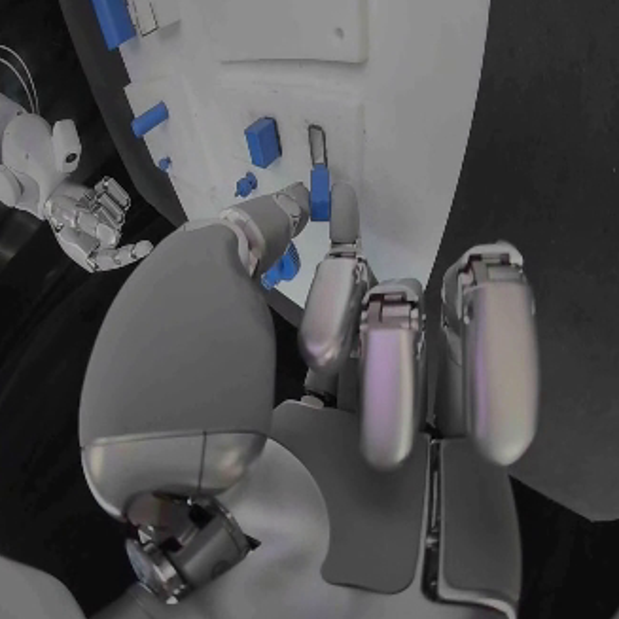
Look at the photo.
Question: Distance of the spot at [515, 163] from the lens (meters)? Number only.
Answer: 0.086

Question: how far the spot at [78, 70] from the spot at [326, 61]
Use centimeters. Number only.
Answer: 95.4

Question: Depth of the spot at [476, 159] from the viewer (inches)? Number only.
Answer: 3.8

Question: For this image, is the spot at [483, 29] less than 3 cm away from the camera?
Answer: no

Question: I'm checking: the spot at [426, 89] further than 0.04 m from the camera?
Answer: yes

